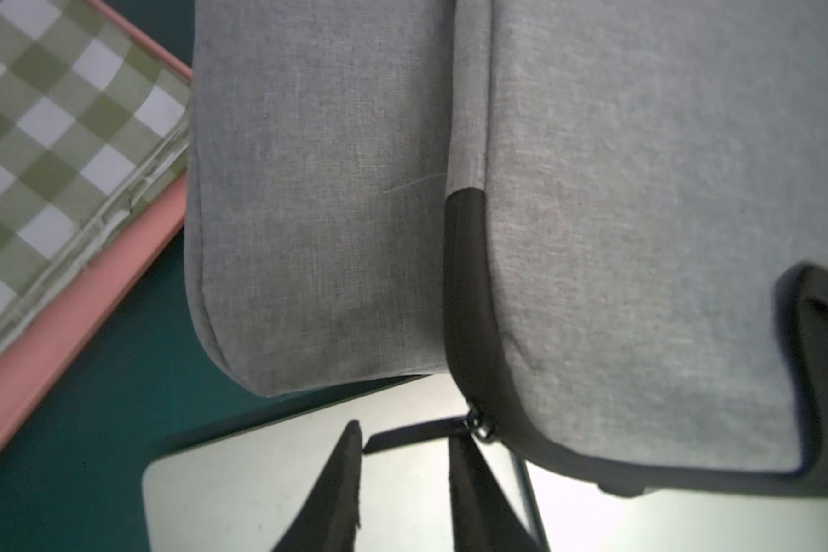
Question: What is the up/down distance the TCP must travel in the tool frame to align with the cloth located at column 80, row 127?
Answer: 7.5 centimetres up

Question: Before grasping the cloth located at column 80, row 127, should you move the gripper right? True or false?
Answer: False

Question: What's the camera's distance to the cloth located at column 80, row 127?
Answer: 19.4 centimetres

